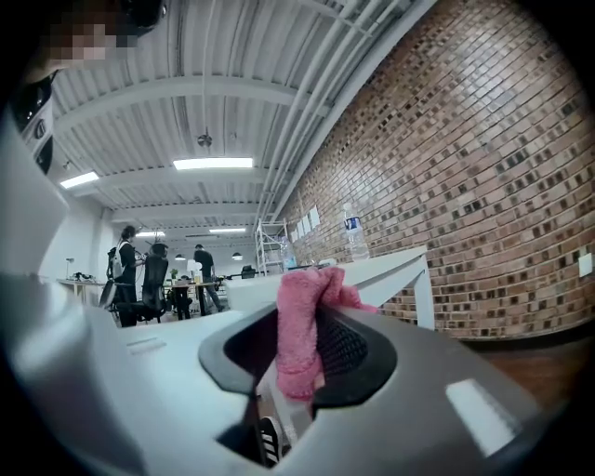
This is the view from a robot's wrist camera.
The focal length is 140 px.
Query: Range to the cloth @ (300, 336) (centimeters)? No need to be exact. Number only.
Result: 8
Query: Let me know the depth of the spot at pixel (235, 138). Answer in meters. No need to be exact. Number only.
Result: 2.02
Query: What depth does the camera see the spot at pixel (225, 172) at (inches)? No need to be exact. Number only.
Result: 100
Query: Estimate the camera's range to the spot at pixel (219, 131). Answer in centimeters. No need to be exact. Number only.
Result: 180
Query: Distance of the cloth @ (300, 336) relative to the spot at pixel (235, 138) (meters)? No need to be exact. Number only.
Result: 2.84
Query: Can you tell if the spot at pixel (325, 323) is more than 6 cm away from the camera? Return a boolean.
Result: True
